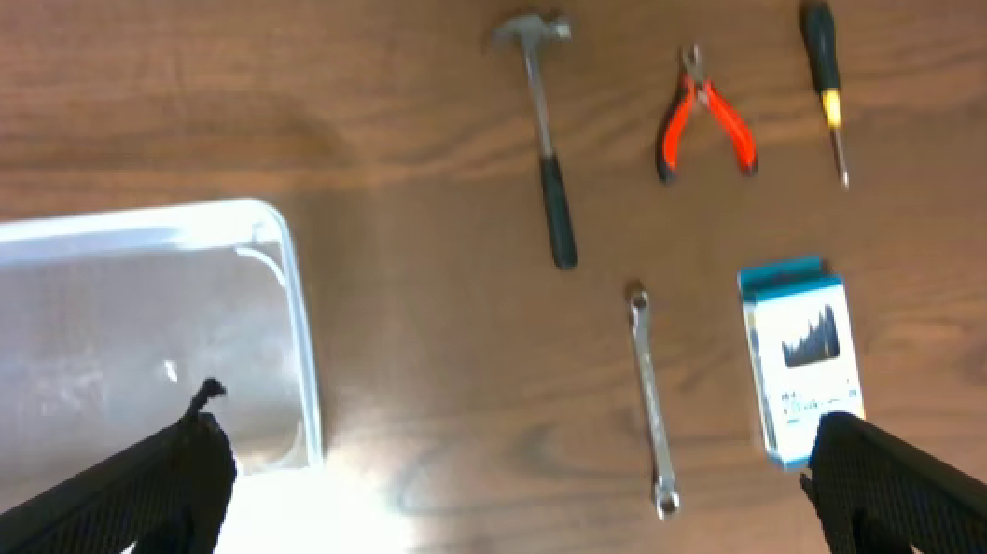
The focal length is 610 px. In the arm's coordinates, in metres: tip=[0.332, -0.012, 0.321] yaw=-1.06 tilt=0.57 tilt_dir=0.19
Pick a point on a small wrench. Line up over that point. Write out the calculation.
Small wrench: pixel (667, 502)
Spot straight below the gripper: (421, 343)
Offset right in the image ≈ 0.183 m
Offset up in the image ≈ -0.117 m
Image right, in the arm's axes = (cos(yaw), sin(yaw)) = (cos(-1.06), sin(-1.06)) = (0.489, -0.872)
Image up, in the arm's axes = (-sin(yaw), cos(yaw)) = (0.872, 0.489)
Move = offset right × image right + offset up × image up = 0.183 × (0.489, -0.872) + (-0.117) × (0.872, 0.489) = (-0.013, -0.217) m
New position = tip + move = (0.332, -0.012) + (-0.013, -0.217) = (0.319, -0.229) m
Distance to move = √((-0.013)² + (-0.217)²) = 0.217 m
Lined up before the move (within 0.02 m)? 0.217 ≥ 0.02, so no
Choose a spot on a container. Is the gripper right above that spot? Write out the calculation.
Container: pixel (92, 310)
Spot straight below the gripper: (421, 343)
Offset right in the image ≈ -0.206 m
Offset up in the image ≈ 0.020 m
Image right, in the arm's axes = (cos(yaw), sin(yaw)) = (cos(-1.06), sin(-1.06)) = (0.489, -0.872)
Image up, in the arm's axes = (-sin(yaw), cos(yaw)) = (0.872, 0.489)
Move = offset right × image right + offset up × image up = -0.206 × (0.489, -0.872) + 0.020 × (0.872, 0.489) = (-0.083, 0.189) m
New position = tip + move = (0.332, -0.012) + (-0.083, 0.189) = (0.249, 0.177) m
Distance to move = √((-0.083)² + 0.189²) = 0.206 m
Lined up (within 0.02 m)? 0.206 ≥ 0.02, so no
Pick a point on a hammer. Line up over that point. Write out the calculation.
Hammer: pixel (527, 28)
Spot straight below the gripper: (421, 343)
Offset right in the image ≈ 0.070 m
Offset up in the image ≈ 0.227 m
Image right, in the arm's axes = (cos(yaw), sin(yaw)) = (cos(-1.06), sin(-1.06)) = (0.489, -0.872)
Image up, in the arm's axes = (-sin(yaw), cos(yaw)) = (0.872, 0.489)
Move = offset right × image right + offset up × image up = 0.070 × (0.489, -0.872) + 0.227 × (0.872, 0.489) = (0.232, 0.050) m
New position = tip + move = (0.332, -0.012) + (0.232, 0.050) = (0.564, 0.038) m
Distance to move = √(0.232² + 0.050²) = 0.237 m
Lined up before the move (within 0.02 m)? 0.237 ≥ 0.02, so no
